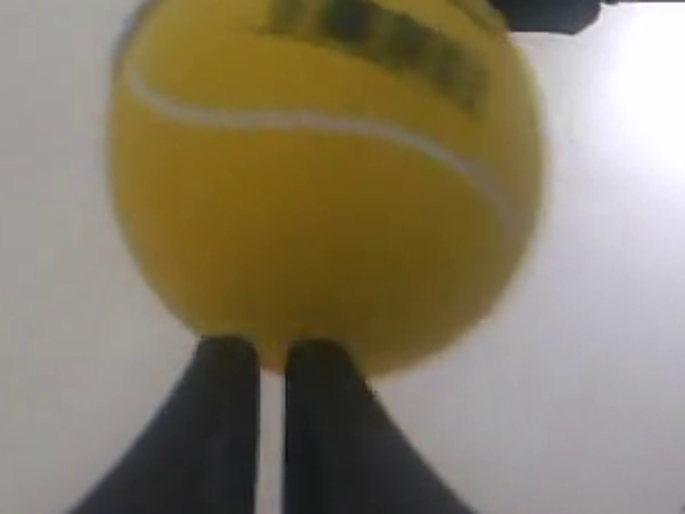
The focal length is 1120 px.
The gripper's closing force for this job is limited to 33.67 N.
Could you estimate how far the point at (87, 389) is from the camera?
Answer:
The camera is 0.390 m from the point at (87, 389).
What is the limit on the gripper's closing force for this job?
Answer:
33.67 N
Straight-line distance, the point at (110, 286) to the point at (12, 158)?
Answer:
Best guess: 0.106 m.
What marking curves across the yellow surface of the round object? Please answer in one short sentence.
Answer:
A curved white line runs across its yellow surface.
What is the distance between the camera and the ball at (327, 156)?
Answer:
Close to 0.128 m.
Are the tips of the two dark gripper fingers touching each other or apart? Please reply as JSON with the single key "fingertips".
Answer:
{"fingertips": "apart"}
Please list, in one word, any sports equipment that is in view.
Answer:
Ball
